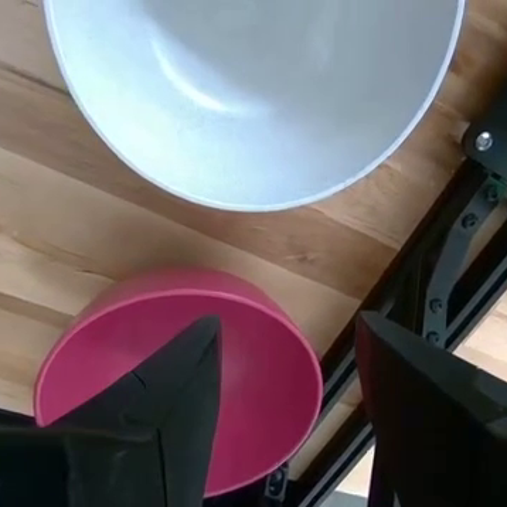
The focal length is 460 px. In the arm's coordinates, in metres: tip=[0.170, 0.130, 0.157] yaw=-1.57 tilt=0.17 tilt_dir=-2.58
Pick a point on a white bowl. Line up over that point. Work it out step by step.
White bowl: at (252, 97)
Going straight down, the gripper lands at: (251, 176)
Offset right in the picture: about 0.006 m
Offset up in the picture: about 0.023 m
Picture right, in the arm's axes = (cos(yaw), sin(yaw)) = (cos(-1.57), sin(-1.57)) = (0.001, -1.000)
Picture up, in the arm's axes = (-sin(yaw), cos(yaw)) = (1.000, 0.001)
Move = offset right * picture right + offset up * picture up = 0.006 * (0.001, -1.000) + 0.023 * (1.000, 0.001) = (0.023, -0.006) m
Target = tip + move = (0.170, 0.130) + (0.023, -0.006) = (0.193, 0.124) m
Distance to move = sqrt(0.023^2 + (-0.006)^2) = 0.024 m
Lined up before moving (within 0.02 m)? 0.024 >= 0.02, so no
